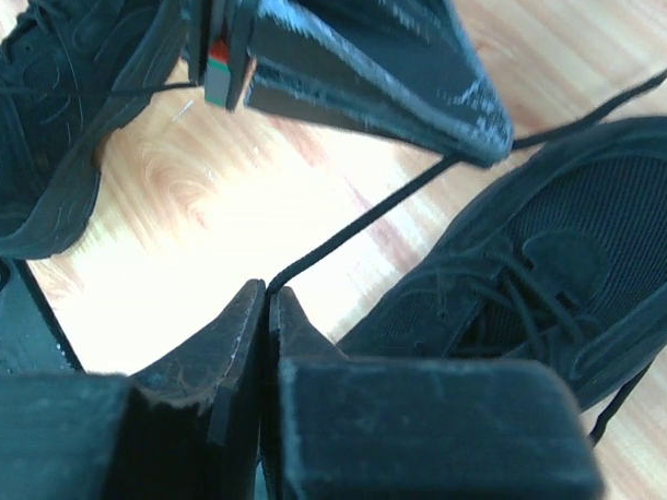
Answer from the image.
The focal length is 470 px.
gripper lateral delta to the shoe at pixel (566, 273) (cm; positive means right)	10.9
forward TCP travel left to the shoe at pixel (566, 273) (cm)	1.8
